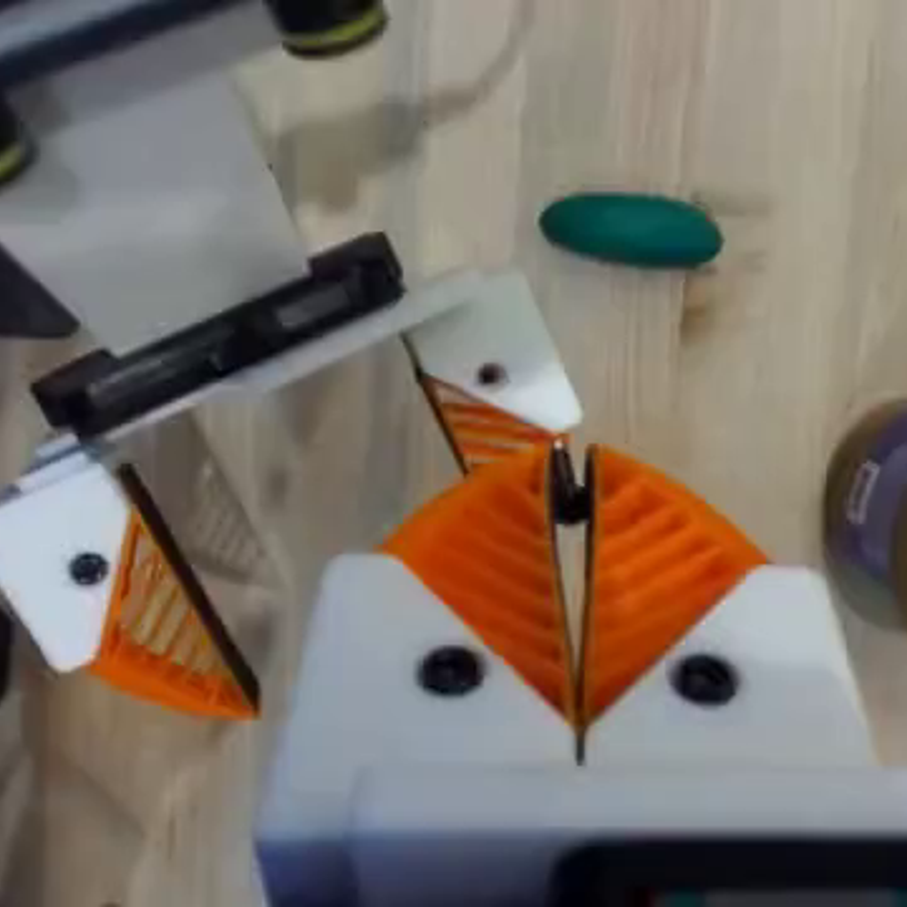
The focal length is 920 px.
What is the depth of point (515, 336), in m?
0.281
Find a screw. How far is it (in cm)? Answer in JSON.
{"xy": [86, 568], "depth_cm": 26.1}
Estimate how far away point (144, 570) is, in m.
0.272
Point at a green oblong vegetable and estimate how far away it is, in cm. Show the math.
Location: (626, 228)
Edges: (540, 222), (720, 236)
Size in pixels = √((720 − 540)² + (236 − 222)²) = 181 px
Physical size ≈ 8.8 cm
Distance from the camera = focal length × physical size ÷ size in pixels = 920 × 8.8 ÷ 181 = 44.7 cm
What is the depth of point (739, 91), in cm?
46.9
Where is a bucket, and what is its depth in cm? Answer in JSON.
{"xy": [900, 452], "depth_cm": 45.8}
